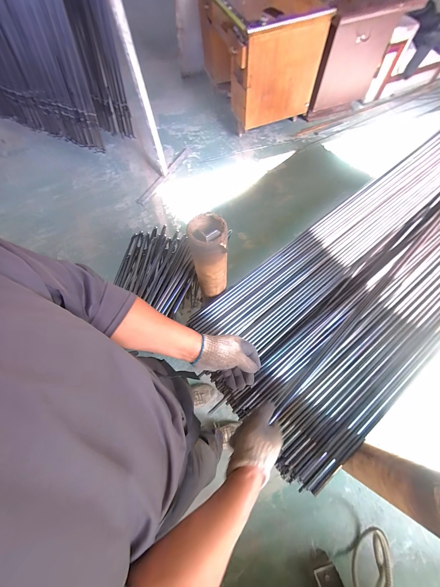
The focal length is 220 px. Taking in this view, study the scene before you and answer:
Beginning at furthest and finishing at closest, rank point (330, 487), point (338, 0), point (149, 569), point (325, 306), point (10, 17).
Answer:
point (338, 0), point (10, 17), point (330, 487), point (325, 306), point (149, 569)

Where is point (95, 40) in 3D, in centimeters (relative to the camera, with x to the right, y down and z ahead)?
(-79.9, -162.7, 144.2)

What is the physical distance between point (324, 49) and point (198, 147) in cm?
114.1

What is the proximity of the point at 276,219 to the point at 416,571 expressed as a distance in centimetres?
205.0

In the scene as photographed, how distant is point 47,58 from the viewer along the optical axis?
4.677 feet

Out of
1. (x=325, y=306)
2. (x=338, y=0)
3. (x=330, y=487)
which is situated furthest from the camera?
(x=338, y=0)

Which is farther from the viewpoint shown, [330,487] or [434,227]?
[330,487]

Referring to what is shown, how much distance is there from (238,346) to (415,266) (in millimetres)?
708

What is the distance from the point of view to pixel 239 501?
338 mm

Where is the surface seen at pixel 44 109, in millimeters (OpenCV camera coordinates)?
(-1463, -1534, 1867)

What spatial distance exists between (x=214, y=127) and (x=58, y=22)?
4.306 ft

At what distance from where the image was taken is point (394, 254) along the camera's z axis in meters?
0.765

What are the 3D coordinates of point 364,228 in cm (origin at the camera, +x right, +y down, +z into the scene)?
(51.4, -23.0, 80.0)

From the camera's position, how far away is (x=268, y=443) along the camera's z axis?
0.398m

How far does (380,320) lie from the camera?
67.9cm

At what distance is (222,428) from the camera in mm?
1176

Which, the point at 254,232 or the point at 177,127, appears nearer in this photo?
the point at 254,232

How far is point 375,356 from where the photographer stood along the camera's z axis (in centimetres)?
64.4

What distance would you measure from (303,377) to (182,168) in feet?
6.626

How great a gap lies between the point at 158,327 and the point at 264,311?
0.375 metres

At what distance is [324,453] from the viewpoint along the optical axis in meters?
0.540

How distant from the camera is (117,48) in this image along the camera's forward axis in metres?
1.354

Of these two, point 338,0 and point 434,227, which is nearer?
point 434,227
